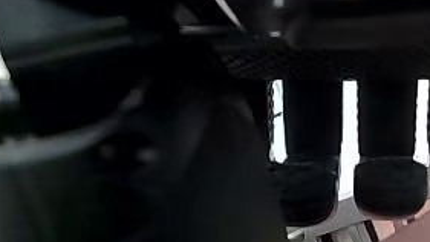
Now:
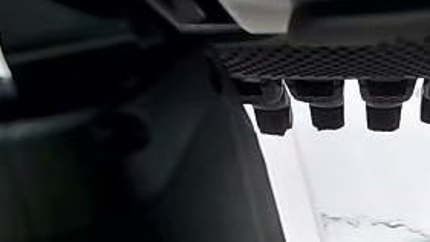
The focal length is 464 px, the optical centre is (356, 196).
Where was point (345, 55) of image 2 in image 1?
on the gripper
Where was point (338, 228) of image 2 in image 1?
out of view
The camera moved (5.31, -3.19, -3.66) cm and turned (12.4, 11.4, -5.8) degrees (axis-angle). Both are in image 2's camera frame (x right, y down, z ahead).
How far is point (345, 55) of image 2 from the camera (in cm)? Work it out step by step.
Same point in image 1: it moves with the camera, so can't triangulate
Depth by eye: about 7.4 cm
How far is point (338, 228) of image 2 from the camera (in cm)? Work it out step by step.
Same point in image 1: out of view, so can't triangulate
Depth by eye: about 45.5 cm
